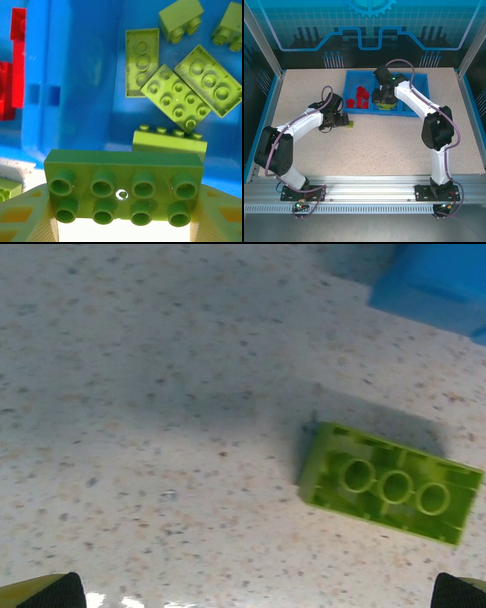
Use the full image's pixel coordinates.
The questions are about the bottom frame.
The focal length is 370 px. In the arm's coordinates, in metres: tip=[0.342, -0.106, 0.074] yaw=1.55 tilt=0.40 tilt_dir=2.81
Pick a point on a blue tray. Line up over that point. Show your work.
Blue tray: at (479, 283)
Where the gripper would land: (240, 526)
Error right in the image ~ 0.059 m
Error up in the image ~ 0.081 m
Image right, in the arm's axes = (cos(yaw), sin(yaw)) = (cos(1.55), sin(1.55)) = (0.021, 1.000)
Image up, in the arm's axes = (-sin(yaw), cos(yaw)) = (-1.000, 0.021)
Move = error right * image right + error up * image up = 0.059 * (0.021, 1.000) + 0.081 * (-1.000, 0.021) = (-0.080, 0.061) m
Goal = tip + move = (0.342, -0.106) + (-0.080, 0.061) = (0.262, -0.045) m
Length of the move = sqrt((-0.080)**2 + 0.061**2) = 0.101 m
Lined up to begin with (within 0.02 m)? 0.101 >= 0.02, so no
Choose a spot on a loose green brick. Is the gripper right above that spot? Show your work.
Loose green brick: at (390, 482)
Where the gripper would land: (240, 526)
Error right in the image ~ 0.057 m
Error up in the image ~ 0.020 m
Image right, in the arm's axes = (cos(yaw), sin(yaw)) = (cos(1.55), sin(1.55)) = (0.021, 1.000)
Image up, in the arm's axes = (-sin(yaw), cos(yaw)) = (-1.000, 0.021)
Move = error right * image right + error up * image up = 0.057 * (0.021, 1.000) + 0.020 * (-1.000, 0.021) = (-0.019, 0.057) m
Goal = tip + move = (0.342, -0.106) + (-0.019, 0.057) = (0.323, -0.049) m
Length of the move = sqrt((-0.019)**2 + 0.057**2) = 0.060 m
Lined up (within 0.02 m)? 0.060 >= 0.02, so no
